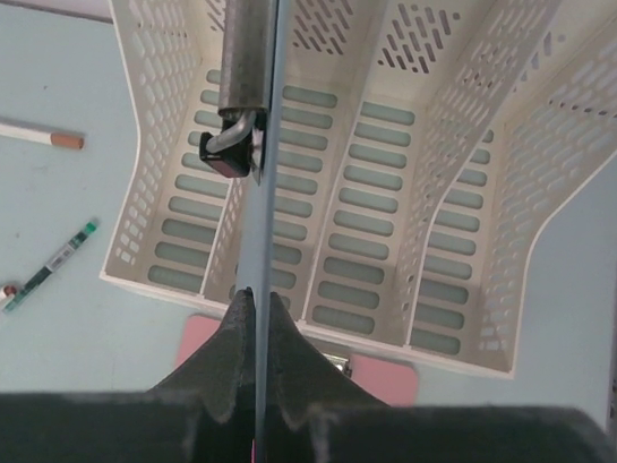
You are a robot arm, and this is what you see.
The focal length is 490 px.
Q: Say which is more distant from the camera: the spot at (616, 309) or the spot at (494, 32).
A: the spot at (616, 309)
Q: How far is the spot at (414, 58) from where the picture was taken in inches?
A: 17.6 inches
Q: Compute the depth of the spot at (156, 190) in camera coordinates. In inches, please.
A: 17.7 inches
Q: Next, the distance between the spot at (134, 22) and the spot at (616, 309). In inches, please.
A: 19.5 inches
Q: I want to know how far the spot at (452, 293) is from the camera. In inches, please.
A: 18.6 inches
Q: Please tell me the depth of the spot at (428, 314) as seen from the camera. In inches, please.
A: 18.3 inches
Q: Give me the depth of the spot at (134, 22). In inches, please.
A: 12.6 inches
